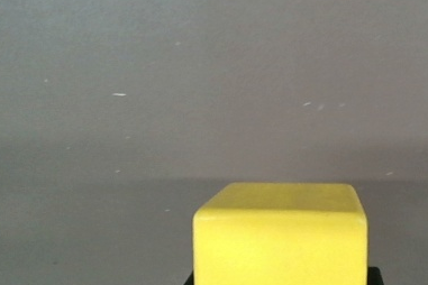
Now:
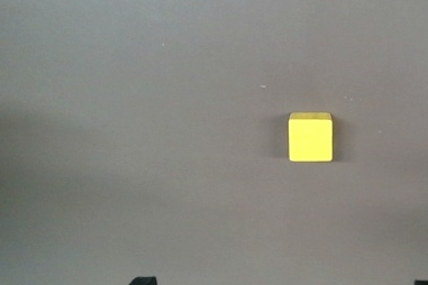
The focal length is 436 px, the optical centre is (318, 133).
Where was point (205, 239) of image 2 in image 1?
out of view
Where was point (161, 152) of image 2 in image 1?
out of view
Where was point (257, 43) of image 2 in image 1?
out of view
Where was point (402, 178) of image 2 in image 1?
out of view
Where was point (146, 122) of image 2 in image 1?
out of view
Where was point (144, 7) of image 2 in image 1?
out of view
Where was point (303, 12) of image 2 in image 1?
out of view
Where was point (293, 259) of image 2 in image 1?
out of view
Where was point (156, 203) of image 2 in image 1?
out of view
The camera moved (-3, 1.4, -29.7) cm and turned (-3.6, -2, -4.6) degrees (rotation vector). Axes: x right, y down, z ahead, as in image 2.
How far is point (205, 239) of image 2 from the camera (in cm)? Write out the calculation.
In image 1: out of view, so can't triangulate
Estimated depth ≈ 57.9 cm
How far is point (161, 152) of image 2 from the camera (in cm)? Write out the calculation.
In image 1: out of view, so can't triangulate
Estimated depth ≈ 55.6 cm
